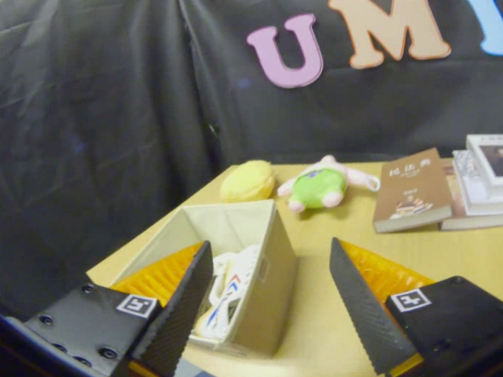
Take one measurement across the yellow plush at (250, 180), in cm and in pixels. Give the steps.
Real size ~ 15.7 cm
Edges: (221, 184), (275, 178)
Size in the image = sqrt((275 - 221)**2 + (184 - 178)**2) = 54 px
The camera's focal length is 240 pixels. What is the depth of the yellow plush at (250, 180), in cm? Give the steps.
Distance = focal length * real size / size in the image = 240 * 15.7 / 54 = 69.8 cm
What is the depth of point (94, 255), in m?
0.621
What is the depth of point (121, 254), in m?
0.498
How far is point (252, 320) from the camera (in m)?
0.187
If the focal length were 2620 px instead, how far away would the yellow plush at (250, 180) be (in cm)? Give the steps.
Distance = focal length * real size / size in the image = 2620 * 15.7 / 54 = 761.7 cm
